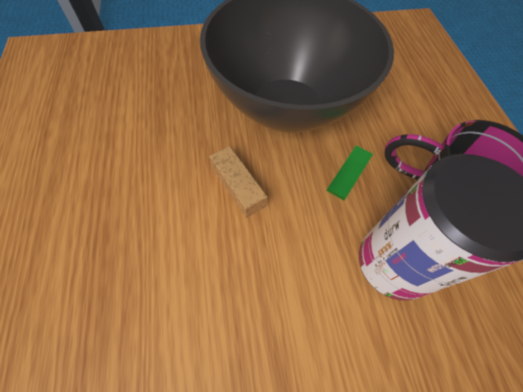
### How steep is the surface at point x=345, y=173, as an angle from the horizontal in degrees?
approximately 0°

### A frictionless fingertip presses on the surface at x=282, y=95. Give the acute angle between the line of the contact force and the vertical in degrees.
approximately 0°

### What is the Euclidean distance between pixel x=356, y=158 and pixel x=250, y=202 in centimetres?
approximately 13 centimeters

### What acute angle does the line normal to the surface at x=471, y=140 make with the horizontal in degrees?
approximately 5°

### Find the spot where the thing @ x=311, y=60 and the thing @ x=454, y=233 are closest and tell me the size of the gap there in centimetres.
approximately 8 centimeters

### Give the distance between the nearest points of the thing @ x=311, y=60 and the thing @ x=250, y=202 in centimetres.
approximately 3 centimeters

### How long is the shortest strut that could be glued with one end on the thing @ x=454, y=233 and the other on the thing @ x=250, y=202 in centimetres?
approximately 9 centimeters

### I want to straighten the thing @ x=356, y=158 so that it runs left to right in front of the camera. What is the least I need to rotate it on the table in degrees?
approximately 56°

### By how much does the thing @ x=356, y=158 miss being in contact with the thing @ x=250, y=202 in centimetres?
approximately 6 centimeters

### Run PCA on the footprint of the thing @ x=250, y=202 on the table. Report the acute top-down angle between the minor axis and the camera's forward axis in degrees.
approximately 57°

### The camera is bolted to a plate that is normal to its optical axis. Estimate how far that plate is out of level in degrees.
approximately 28°

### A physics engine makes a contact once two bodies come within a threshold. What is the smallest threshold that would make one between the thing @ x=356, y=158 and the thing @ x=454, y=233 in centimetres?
approximately 4 centimeters

